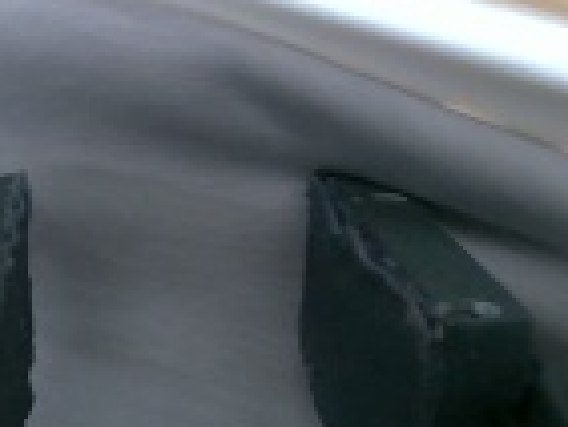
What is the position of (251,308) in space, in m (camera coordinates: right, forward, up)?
(-0.005, 0.131, -0.014)

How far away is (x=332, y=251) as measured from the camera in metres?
0.096

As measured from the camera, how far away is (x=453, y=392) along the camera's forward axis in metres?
0.076

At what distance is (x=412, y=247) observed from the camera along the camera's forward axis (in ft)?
0.286

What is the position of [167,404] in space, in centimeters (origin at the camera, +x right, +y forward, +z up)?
(-1.8, 13.6, -3.0)

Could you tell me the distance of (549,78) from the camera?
0.084m

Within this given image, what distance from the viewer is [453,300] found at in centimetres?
7.7

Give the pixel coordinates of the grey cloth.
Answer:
[155, 134]

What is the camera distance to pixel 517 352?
0.076 m

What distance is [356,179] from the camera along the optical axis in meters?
0.106

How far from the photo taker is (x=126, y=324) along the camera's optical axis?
13.5 centimetres
